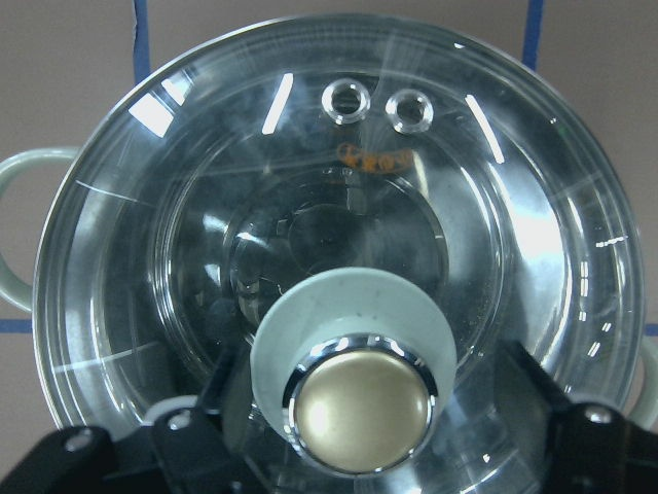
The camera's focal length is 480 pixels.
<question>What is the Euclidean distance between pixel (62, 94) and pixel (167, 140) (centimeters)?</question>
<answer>Looks like 16 cm.</answer>
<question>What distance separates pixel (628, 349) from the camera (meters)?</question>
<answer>The camera is 0.19 m from pixel (628, 349).</answer>
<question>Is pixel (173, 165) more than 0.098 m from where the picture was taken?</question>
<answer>yes</answer>
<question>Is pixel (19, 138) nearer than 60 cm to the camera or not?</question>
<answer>yes</answer>
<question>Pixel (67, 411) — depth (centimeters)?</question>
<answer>It's 18 cm away.</answer>
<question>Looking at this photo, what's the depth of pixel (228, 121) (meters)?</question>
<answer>Close to 0.19 m.</answer>
